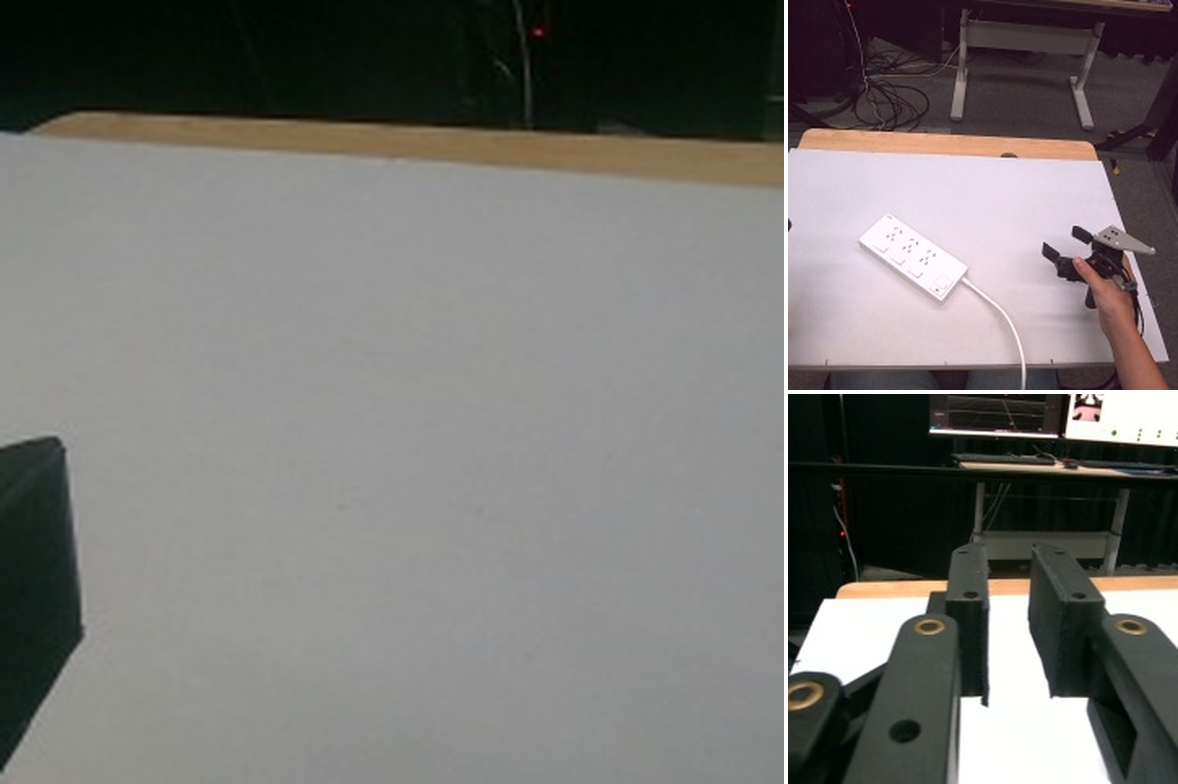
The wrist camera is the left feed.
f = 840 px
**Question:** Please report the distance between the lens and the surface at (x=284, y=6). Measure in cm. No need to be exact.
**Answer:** around 153 cm

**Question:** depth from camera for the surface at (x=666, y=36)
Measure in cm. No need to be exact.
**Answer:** around 178 cm

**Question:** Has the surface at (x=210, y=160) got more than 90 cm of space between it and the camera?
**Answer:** no

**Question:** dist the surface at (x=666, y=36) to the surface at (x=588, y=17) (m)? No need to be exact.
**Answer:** around 0.21 m

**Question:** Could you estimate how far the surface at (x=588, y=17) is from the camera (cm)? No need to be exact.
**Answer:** around 192 cm

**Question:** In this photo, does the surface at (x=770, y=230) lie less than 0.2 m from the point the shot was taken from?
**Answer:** no

